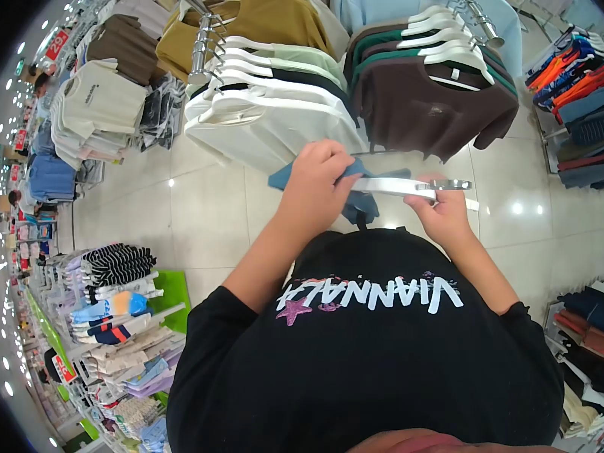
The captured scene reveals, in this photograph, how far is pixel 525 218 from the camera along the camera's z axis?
103.3 centimetres

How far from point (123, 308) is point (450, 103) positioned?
6.095 feet

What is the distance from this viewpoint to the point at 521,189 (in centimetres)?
108.0

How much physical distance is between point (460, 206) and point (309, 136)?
502 mm

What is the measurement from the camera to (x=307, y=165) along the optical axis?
0.30 metres

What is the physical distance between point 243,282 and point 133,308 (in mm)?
1354

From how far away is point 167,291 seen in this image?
2.04 metres

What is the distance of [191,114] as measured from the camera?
1.894ft

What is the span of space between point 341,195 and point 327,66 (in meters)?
0.47

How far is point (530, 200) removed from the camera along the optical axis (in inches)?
40.61

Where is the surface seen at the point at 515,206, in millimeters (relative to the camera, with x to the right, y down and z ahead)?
(1441, -153, 1074)

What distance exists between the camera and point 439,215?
11.18 inches

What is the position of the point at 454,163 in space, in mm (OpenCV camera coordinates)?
(1052, -449, 1328)

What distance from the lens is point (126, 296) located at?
1.11 metres

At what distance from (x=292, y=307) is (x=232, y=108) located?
584 mm

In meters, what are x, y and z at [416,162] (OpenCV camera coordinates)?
(0.771, -0.445, 1.400)

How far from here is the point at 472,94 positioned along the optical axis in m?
0.42

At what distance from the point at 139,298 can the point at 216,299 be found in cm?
128.0
